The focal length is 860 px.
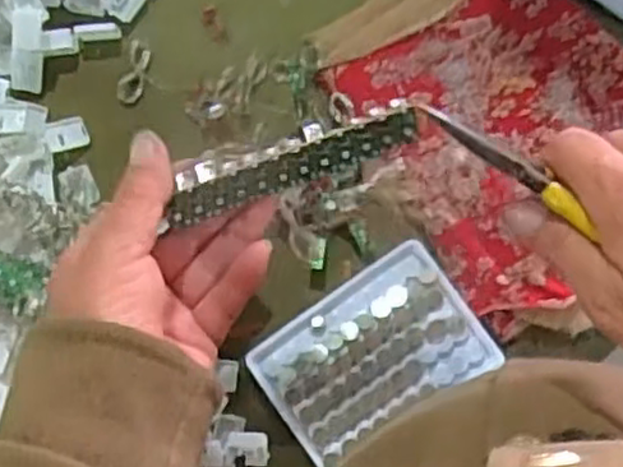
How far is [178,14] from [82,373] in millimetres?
325

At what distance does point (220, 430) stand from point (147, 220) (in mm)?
223

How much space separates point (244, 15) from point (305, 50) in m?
0.047

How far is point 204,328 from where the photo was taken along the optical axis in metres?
0.380

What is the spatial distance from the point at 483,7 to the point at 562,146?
0.735 feet

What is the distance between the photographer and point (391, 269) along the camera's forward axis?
530mm

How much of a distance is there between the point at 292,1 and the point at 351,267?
0.578 feet

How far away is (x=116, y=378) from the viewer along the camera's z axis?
0.309m

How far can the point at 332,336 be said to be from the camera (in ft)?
1.718

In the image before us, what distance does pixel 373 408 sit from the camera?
516 mm

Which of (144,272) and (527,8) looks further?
(527,8)

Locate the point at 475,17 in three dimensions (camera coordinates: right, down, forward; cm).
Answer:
(10.2, -13.5, 53.8)

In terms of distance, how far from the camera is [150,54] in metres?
0.567

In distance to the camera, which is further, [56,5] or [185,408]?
[56,5]

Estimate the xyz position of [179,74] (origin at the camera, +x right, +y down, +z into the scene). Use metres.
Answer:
(-0.086, -0.104, 0.564)

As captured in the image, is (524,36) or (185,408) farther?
(524,36)

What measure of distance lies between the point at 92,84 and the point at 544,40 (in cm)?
29.3

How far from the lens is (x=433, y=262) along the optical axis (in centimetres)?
52.6

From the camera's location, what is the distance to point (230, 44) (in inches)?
22.13

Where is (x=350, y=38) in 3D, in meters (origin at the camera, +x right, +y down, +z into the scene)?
(0.025, -0.125, 0.552)

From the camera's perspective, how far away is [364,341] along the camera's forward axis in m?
0.521
